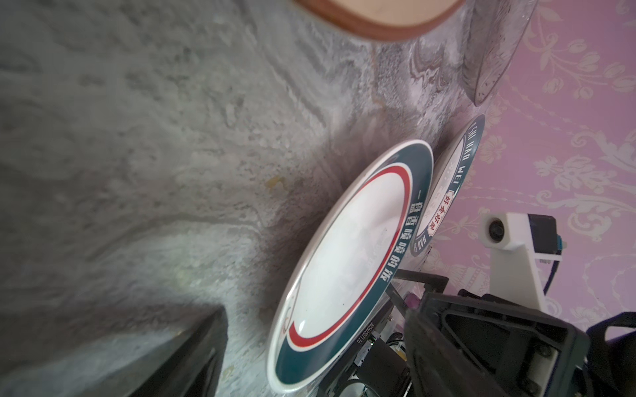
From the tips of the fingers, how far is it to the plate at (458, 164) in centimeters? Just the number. 32.3
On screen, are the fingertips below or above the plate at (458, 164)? below
